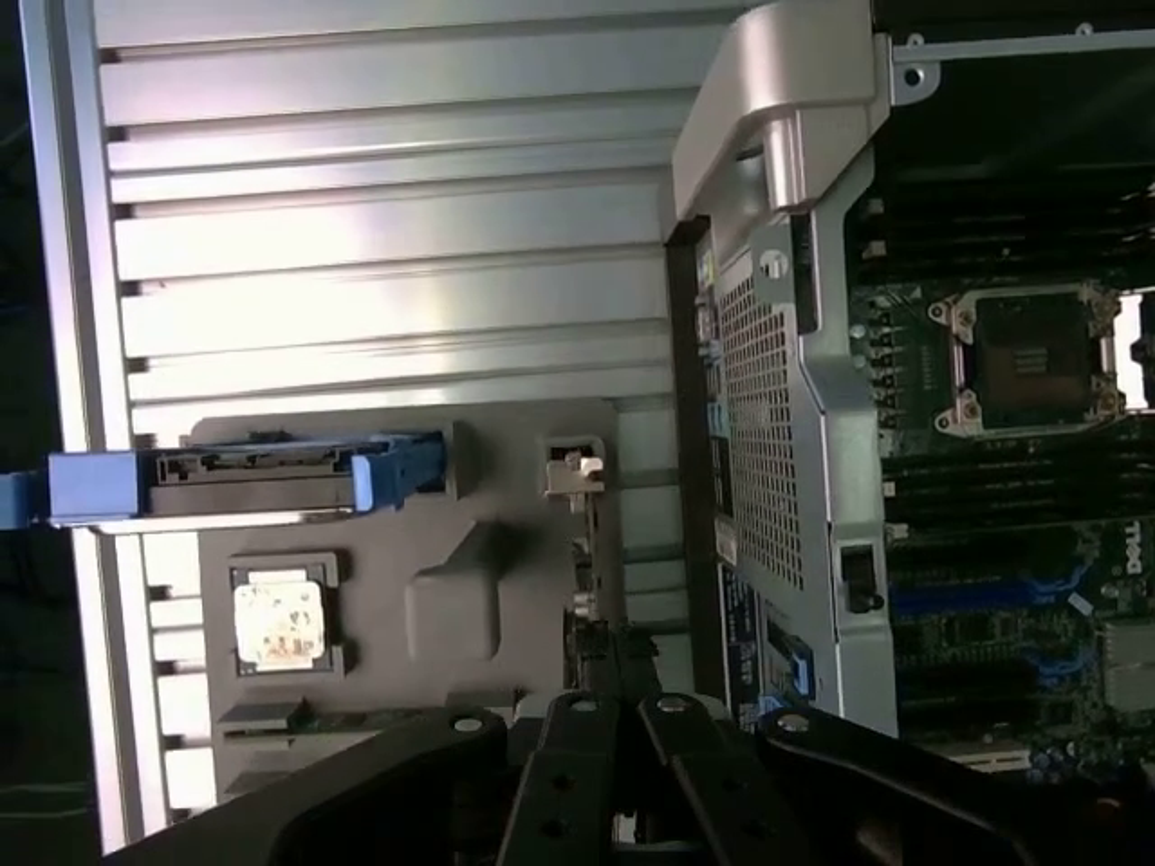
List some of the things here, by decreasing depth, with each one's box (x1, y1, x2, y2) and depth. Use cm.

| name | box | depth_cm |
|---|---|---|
| gray foam tray | [191, 401, 624, 792] | 36.6 |
| green motherboard | [846, 171, 1155, 781] | 35.5 |
| CPU processor | [928, 285, 1126, 438] | 35.3 |
| CPU processor | [229, 554, 345, 677] | 34.8 |

